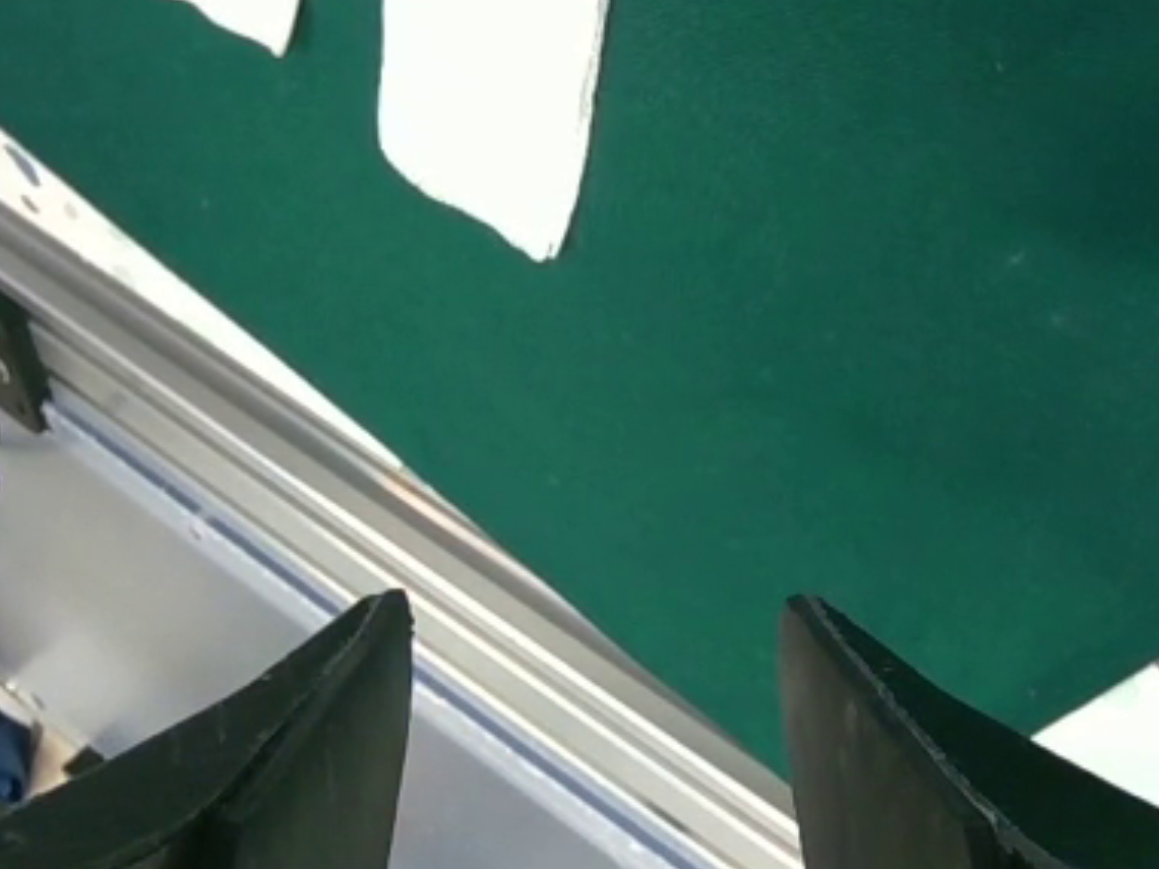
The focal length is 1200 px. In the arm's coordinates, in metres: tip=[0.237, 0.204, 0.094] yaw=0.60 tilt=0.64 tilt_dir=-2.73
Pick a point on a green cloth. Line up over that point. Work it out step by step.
Green cloth: pixel (1062, 230)
Going straight down, the gripper lands at: (895, 284)
Error right in the image ≈ 0.023 m
Error up in the image ≈ 0.019 m
Image right, in the arm's axes = (cos(yaw), sin(yaw)) = (cos(0.60), sin(0.60)) = (0.825, 0.565)
Image up, in the arm's axes = (-sin(yaw), cos(yaw)) = (-0.565, 0.825)
Move = error right × image right + error up × image up = 0.023 × (0.825, 0.565) + 0.019 × (-0.565, 0.825) = (0.008, 0.029) m
Target = tip + move = (0.237, 0.204) + (0.008, 0.029) = (0.245, 0.233) m
Length of the move = √(0.008² + 0.029²) = 0.030 m
Lined up before the move (within 0.02 m)? 0.030 ≥ 0.02, so no
